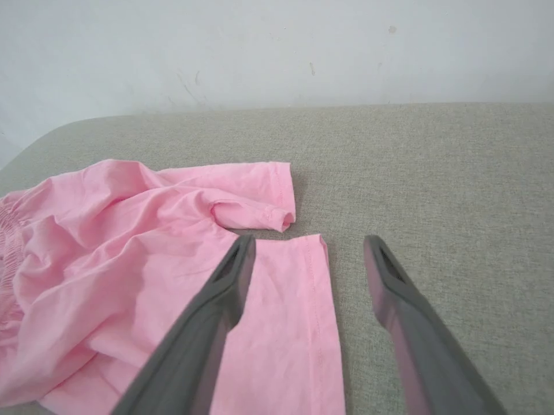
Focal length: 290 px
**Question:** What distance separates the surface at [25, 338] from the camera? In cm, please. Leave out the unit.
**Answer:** 20.1

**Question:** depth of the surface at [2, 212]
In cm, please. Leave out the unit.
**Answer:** 31.6

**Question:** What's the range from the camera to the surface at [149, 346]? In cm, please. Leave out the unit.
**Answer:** 19.4

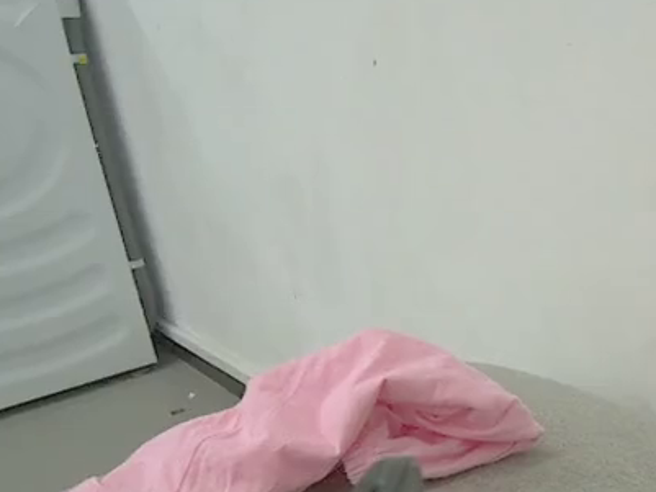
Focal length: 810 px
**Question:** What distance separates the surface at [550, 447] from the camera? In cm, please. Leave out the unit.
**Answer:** 44.9

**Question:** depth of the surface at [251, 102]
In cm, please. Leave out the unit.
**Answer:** 121.8

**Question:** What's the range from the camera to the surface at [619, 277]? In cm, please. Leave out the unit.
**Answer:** 64.9

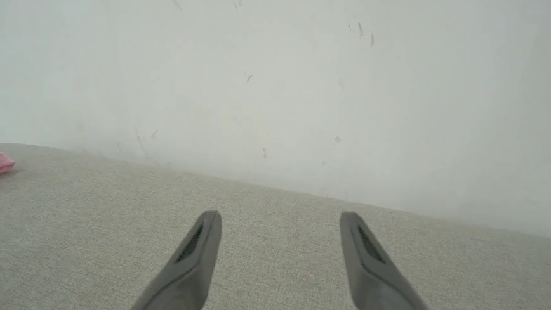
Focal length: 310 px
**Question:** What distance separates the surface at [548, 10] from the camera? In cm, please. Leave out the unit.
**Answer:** 35.8

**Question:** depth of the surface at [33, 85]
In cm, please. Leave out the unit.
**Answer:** 65.6

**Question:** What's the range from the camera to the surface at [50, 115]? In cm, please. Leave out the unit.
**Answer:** 68.3

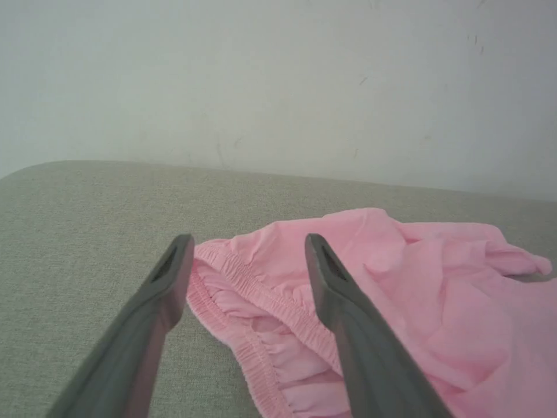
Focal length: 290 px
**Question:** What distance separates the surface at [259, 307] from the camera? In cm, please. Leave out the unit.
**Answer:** 20.9

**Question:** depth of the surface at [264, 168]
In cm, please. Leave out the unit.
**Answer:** 57.7

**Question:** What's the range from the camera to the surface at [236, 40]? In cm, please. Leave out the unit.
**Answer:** 43.5

